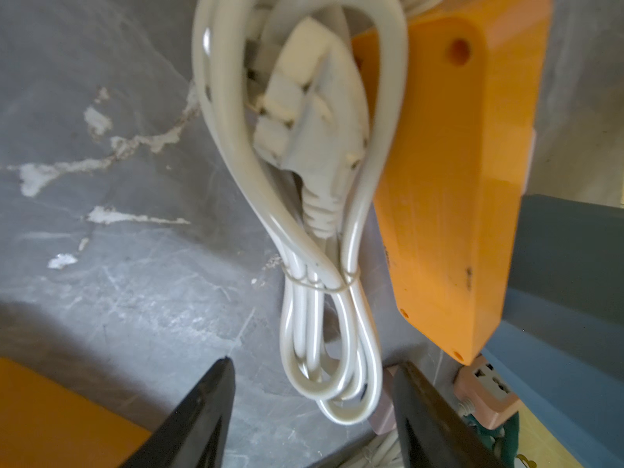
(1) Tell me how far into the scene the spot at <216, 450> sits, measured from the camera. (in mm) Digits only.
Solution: 84
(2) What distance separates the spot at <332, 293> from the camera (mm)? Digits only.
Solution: 104
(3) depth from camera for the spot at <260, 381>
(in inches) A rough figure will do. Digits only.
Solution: 6
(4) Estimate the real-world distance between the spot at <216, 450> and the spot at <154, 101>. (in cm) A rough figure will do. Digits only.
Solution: 10
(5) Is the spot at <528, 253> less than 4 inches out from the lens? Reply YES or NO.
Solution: NO
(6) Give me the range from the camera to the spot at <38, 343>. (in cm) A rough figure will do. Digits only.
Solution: 10
